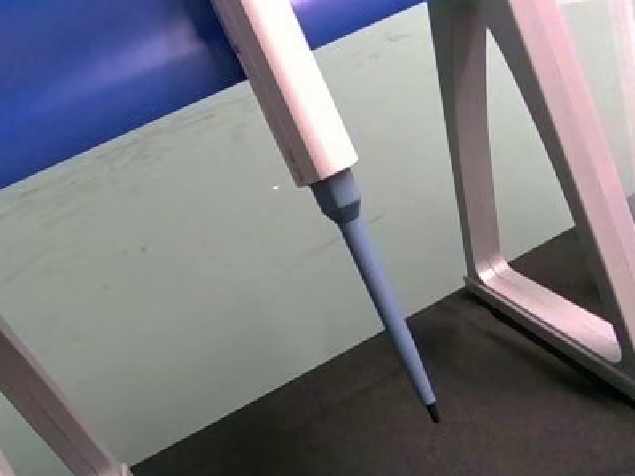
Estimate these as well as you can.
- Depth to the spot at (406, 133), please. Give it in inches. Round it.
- roughly 29in
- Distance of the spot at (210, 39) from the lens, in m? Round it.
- roughly 0.25m
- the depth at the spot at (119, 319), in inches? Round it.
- roughly 26in
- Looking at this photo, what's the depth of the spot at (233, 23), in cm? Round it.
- roughly 22cm
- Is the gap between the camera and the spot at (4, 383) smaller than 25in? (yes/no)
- yes
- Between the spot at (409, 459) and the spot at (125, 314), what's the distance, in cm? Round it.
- roughly 43cm
